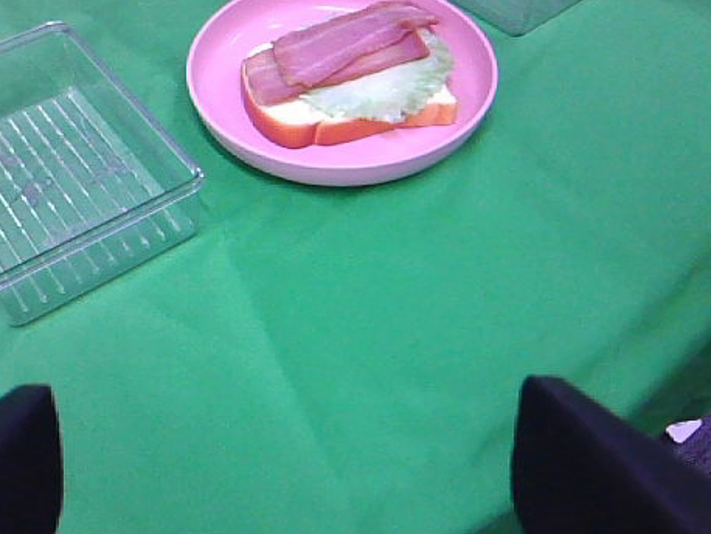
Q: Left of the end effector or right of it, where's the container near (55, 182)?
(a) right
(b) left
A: b
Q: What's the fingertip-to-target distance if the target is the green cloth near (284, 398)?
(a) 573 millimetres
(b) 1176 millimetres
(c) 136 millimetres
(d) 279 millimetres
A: d
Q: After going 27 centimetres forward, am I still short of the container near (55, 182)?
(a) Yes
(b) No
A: a
